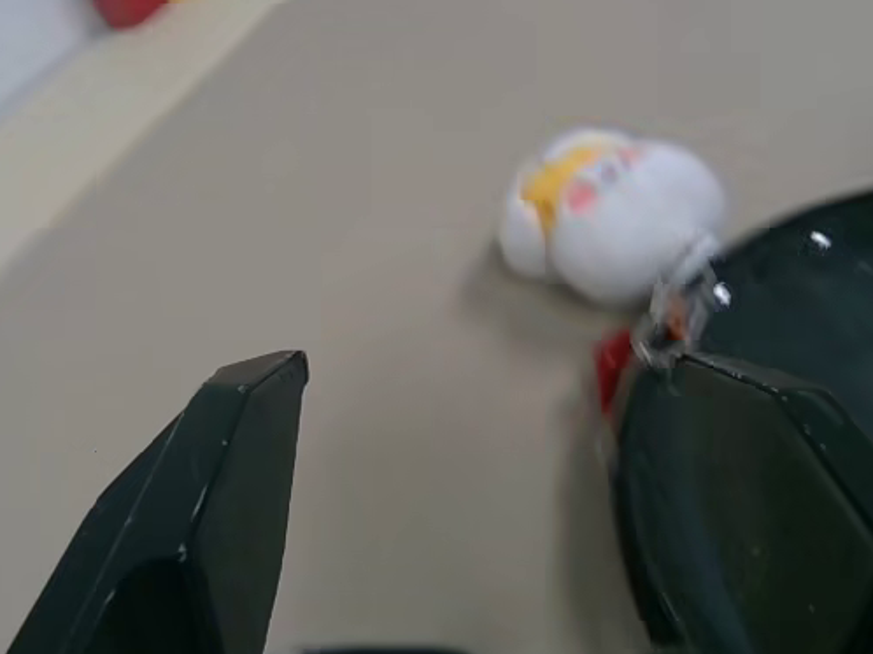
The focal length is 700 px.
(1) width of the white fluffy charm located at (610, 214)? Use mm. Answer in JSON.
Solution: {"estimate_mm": 64}
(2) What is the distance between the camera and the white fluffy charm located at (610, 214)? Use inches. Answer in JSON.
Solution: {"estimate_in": 7.8}
